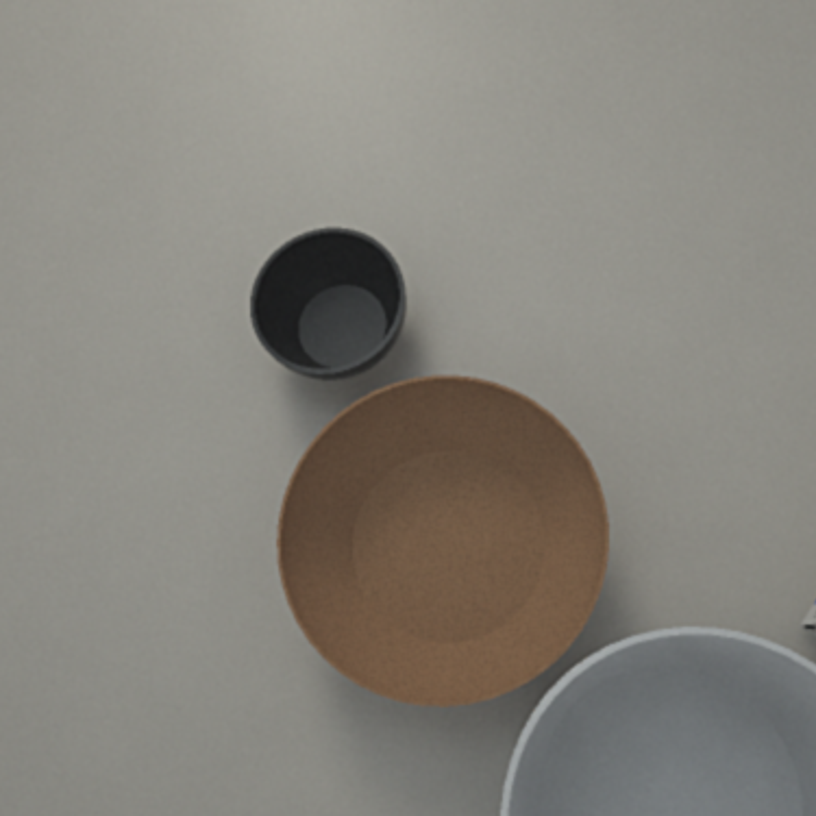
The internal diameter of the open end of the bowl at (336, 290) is 7.5 cm.
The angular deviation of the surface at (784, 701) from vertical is 13 deg.
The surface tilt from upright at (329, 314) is 90 deg.
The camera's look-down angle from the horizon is 70 deg.
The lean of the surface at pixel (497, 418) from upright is 39 deg.
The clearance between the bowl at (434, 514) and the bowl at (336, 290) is 1.9 cm.
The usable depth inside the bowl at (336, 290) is 3.3 cm.
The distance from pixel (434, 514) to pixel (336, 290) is 14.0 cm.
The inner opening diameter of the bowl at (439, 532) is 15.0 cm.
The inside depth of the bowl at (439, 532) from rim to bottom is 3.5 cm.
